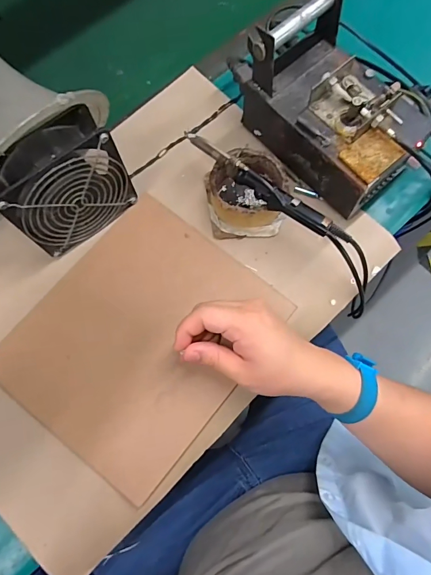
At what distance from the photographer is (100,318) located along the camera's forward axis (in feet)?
1.331

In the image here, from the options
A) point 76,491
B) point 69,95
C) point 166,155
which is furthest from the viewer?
point 166,155

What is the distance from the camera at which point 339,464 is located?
444 millimetres

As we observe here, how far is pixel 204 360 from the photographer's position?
34.6cm

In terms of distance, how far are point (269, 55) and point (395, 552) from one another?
431 mm

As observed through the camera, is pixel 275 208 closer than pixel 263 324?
No

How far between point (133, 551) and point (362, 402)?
1.253 feet

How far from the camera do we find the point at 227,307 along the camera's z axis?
34.3 cm

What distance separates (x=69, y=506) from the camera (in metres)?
0.359

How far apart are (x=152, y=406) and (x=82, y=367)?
3.20 inches

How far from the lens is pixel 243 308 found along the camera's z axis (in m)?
0.341

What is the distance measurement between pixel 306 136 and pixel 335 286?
16.3 centimetres

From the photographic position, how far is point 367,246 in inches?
17.41

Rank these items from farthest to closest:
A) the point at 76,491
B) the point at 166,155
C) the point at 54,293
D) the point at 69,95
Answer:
the point at 166,155, the point at 54,293, the point at 76,491, the point at 69,95

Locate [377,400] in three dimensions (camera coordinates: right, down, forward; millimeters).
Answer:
(159, 112, 357)

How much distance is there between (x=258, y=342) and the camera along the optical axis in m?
0.330

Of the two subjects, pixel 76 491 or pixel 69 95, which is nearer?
pixel 69 95

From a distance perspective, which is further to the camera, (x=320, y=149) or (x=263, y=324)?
(x=320, y=149)

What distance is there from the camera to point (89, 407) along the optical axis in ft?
1.246

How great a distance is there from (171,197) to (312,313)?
0.703ft

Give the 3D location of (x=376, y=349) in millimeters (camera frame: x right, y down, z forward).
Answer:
(540, 210, 1236)

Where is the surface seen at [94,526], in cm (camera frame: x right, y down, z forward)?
(-11.7, 23.1, 35.5)

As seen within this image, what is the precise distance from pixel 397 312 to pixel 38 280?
3.680 ft
